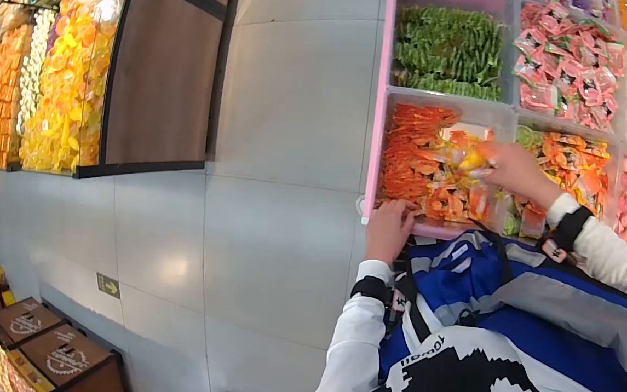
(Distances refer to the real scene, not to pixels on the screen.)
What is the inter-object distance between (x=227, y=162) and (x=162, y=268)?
2.541ft

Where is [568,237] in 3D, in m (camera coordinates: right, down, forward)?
(0.343, 0.046, 0.355)

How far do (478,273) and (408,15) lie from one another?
56.7cm

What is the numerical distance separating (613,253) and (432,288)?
0.253 m

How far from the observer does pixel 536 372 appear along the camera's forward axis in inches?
5.90

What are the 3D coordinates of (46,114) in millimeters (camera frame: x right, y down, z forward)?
(-1133, -380, 1062)

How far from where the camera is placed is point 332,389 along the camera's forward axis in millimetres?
360

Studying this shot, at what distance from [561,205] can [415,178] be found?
0.346 metres

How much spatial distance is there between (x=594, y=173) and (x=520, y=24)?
326mm

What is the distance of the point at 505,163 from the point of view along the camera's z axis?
1.480ft

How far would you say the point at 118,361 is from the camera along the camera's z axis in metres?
2.082

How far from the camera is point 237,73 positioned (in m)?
1.589

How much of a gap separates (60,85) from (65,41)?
188 millimetres

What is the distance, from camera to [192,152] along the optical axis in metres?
1.474

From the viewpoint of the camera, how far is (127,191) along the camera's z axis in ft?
6.262

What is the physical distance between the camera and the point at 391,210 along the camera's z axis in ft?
1.894

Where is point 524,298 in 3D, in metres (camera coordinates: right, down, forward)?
(0.173, 0.081, 0.227)

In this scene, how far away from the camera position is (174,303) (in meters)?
1.809
